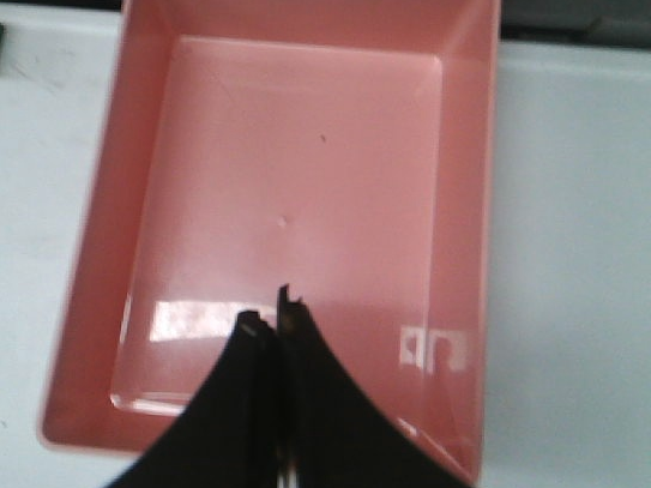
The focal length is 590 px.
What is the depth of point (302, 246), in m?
0.441
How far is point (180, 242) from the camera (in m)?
0.444
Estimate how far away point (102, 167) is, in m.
0.359
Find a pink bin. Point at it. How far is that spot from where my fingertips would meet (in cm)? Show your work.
Where the fingertips would meet: at (278, 354), depth: about 11.7 cm
Pink bin: at (297, 134), depth: about 46.1 cm
Forward = object depth - fingertip depth = 46.1 - 11.7 = 34.4 cm
Right of the fingertips: about 2.4 cm
Down from the fingertips: about -7.7 cm
Distance = sqrt(forward^2 + right^2 + down^2) = sqrt(34.4^2 + 2.4^2 + (-7.7)^2) = 35.3 cm
